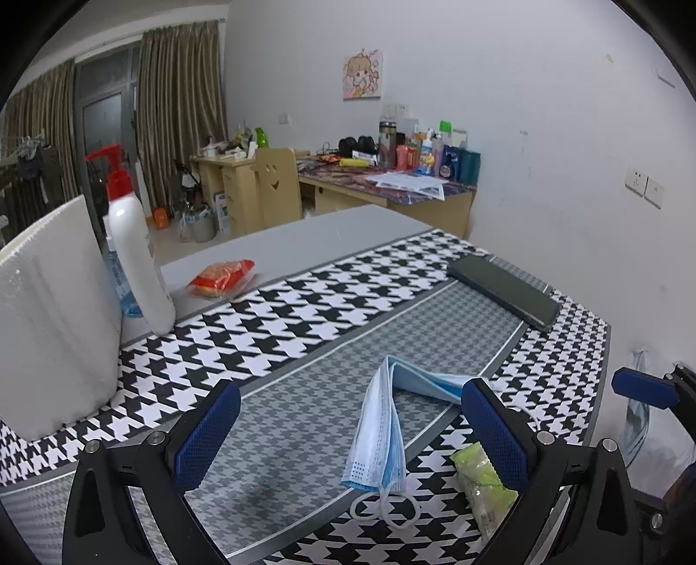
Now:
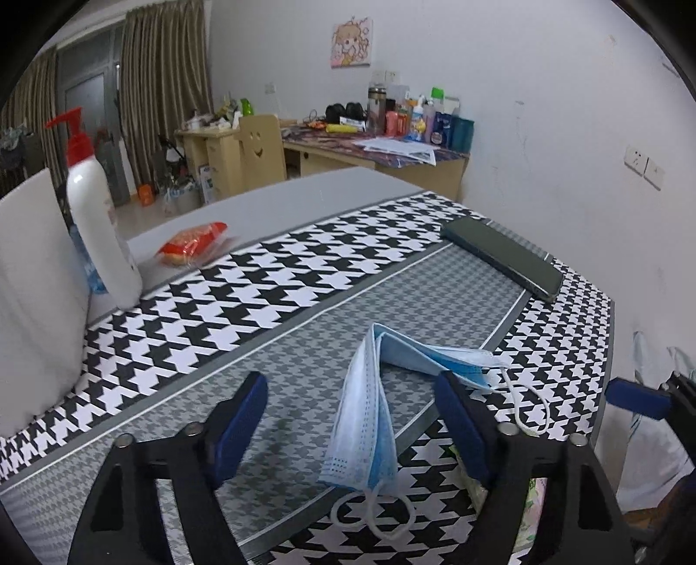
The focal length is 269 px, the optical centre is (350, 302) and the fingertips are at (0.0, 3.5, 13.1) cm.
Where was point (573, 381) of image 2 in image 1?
[565, 401]
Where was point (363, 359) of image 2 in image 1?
[379, 383]
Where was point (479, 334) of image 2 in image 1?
[478, 363]
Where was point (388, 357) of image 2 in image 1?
[399, 383]
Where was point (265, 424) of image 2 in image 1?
[294, 437]
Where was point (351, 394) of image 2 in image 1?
[369, 411]
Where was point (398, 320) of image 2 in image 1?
[408, 352]
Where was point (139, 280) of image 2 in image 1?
[172, 308]
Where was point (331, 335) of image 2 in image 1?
[351, 364]
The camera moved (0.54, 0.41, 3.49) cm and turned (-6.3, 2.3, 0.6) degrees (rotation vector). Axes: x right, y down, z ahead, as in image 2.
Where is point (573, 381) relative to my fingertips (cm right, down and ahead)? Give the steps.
Match in image 1: (565, 401)
Lens distortion: significant, but it mostly cancels in the depth
Without the rotation = (565, 401) rotated by (6.3, -2.3, -0.6) degrees = (542, 364)
Disparity in x = 542 - 573 = -31 px
Pixels from centre = 542 - 350 = 192 px
Depth = (focal length * move right - pixels from centre * move ahead) / disparity = (269 * 0.54 - 192 * 3.49) / (-31) = (145.26 - 670.08) / (-31) = -524.82 / (-31) = 16.9 cm
Right of the camera ~ 20.0 cm
Down from the camera ~ 7.0 cm
From the fingertips = (right, down, depth) - fingertips = (20.0, 7.0, 16.9) - (0.0, 3.5, 13.1) = (20.0, 3.5, 3.8) cm
Between the fingers? no
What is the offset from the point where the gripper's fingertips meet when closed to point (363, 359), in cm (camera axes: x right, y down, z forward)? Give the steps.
Match in image 1: (379, 383)
Lens distortion: small
Without the rotation = (379, 383) rotated by (6.3, -2.3, -0.6) degrees = (368, 351)
Disparity in y = 351 - 359 = -8 px, too small to triangulate
Depth by eye ~ 13.8 cm
Right of the camera = (x - centre x) * depth / focal length = (363 - 350) * 13.8 / 269 = 0.7 cm
Down from the camera = (y - centre y) * depth / focal length = (359 - 302) * 13.8 / 269 = 2.9 cm
From the fingertips = (right, down, depth) - fingertips = (0.7, 2.9, 13.8) - (0.0, 3.5, 13.1) = (0.7, -0.6, 0.7) cm
Between the fingers? maybe
